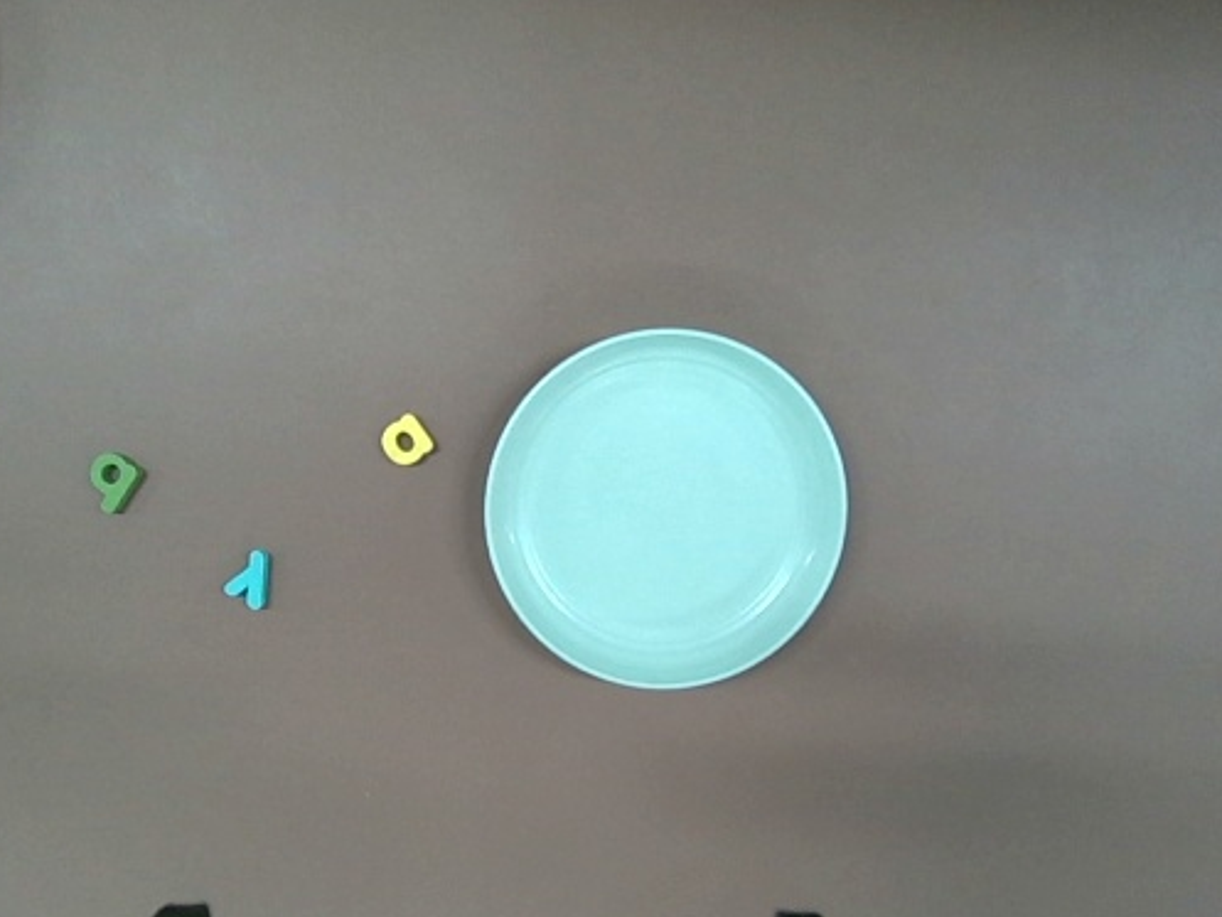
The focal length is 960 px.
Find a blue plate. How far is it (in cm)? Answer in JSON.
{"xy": [665, 483], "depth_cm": 53.9}
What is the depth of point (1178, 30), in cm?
49.2
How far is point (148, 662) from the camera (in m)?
0.573
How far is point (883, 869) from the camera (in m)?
0.586
